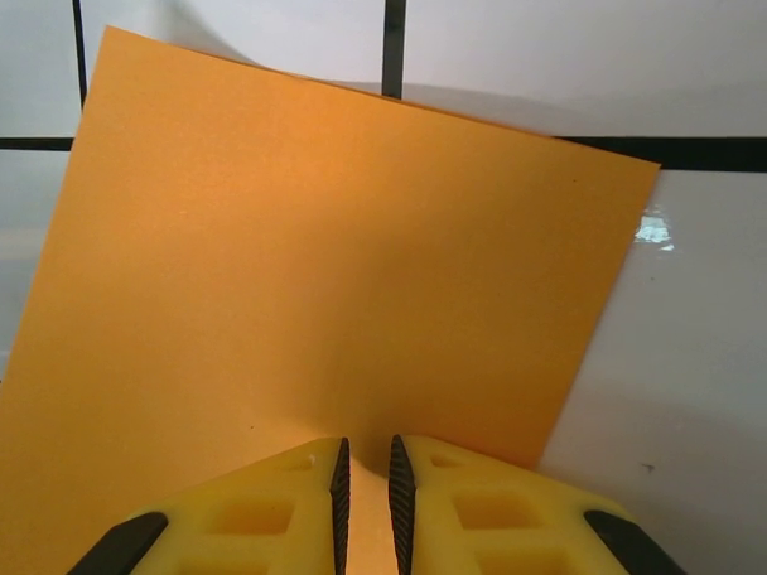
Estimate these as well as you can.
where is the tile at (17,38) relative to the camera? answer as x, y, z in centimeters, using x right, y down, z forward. (-10.6, -7.4, 15.2)
